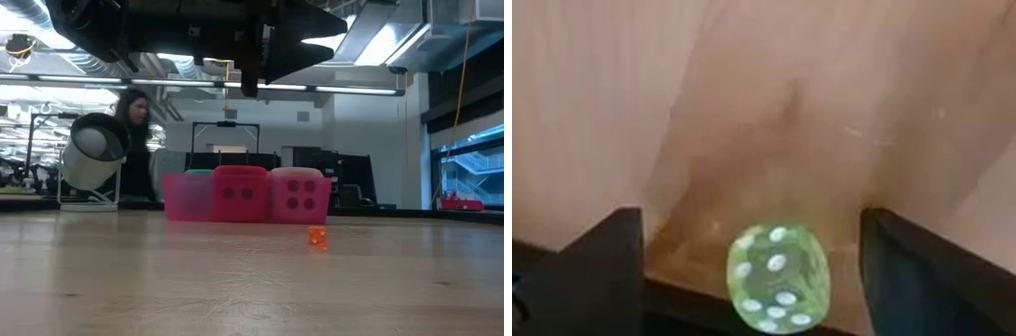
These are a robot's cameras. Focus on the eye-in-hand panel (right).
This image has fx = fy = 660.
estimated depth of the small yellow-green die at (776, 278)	11 cm
